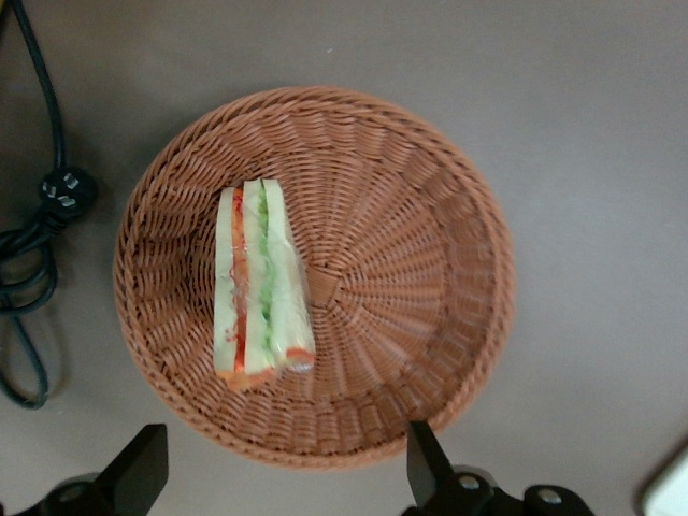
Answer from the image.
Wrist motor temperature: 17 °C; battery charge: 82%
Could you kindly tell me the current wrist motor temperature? It is 17 °C.
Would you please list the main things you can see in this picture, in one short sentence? I can see a wrapped sandwich in a round woven basket, a black cable with a plug, two black gripper fingers and part of a white object on a grey surface.
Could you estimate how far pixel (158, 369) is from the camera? Approximately 31.8 cm.
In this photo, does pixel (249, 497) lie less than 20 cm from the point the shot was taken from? no
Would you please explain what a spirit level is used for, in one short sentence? A spirit level is used to check whether a surface is perfectly horizontal or vertical.
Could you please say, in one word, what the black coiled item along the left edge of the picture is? Cable
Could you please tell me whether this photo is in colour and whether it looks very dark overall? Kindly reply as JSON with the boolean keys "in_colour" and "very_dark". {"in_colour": true, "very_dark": false}
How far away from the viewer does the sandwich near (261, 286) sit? Close to 28.0 cm.
